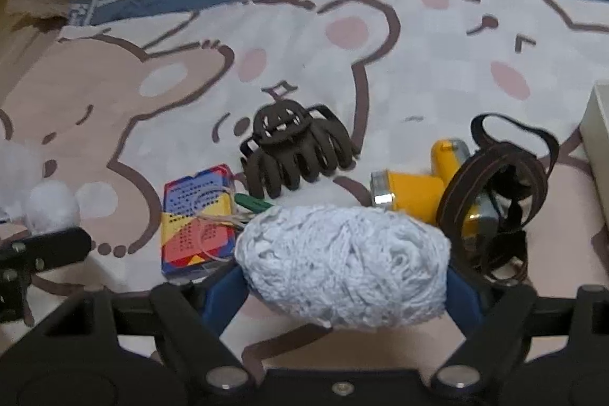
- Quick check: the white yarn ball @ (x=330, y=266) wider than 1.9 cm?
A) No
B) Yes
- B
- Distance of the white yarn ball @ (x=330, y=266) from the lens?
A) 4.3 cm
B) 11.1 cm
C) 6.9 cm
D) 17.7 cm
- B
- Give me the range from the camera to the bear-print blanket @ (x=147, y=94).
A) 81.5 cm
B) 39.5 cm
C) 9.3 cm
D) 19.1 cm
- B
